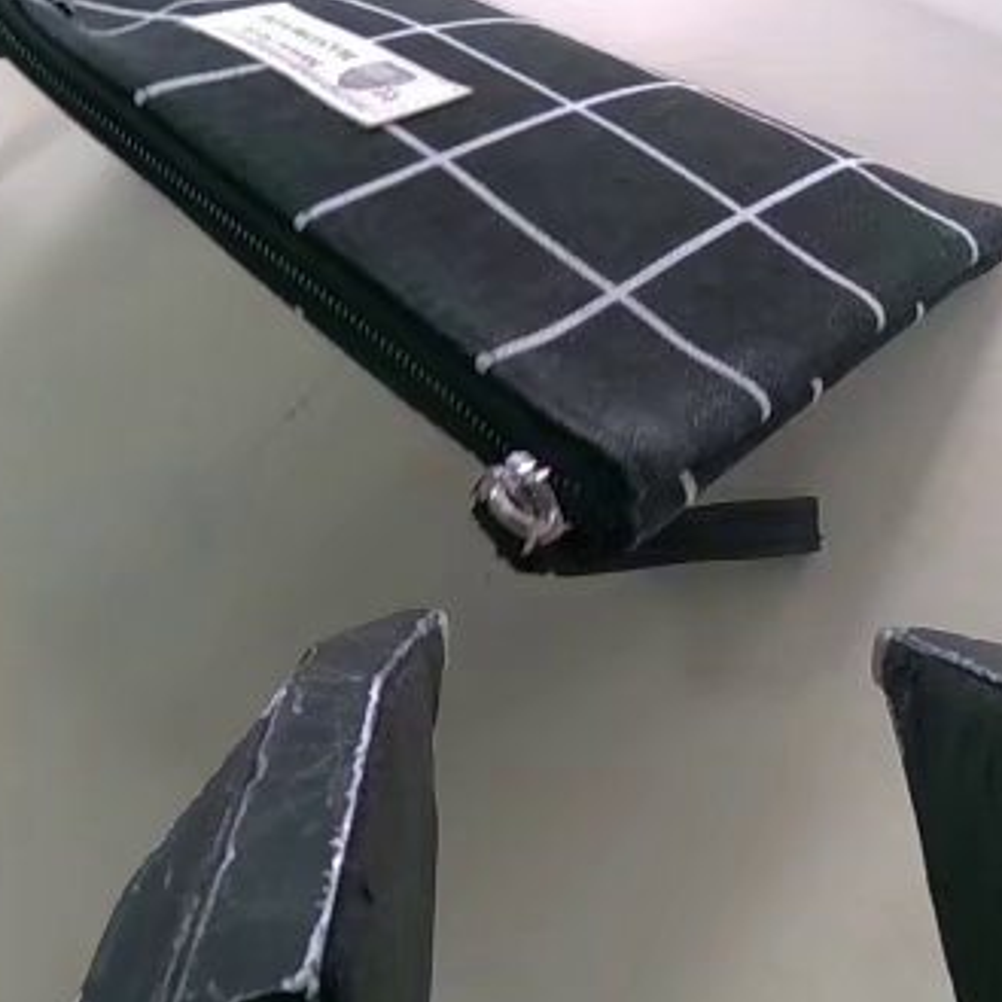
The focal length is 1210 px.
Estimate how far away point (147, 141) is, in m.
0.18
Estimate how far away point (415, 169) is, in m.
0.18
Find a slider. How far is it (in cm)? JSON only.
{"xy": [519, 504], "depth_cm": 14.3}
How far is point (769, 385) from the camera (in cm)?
16.0
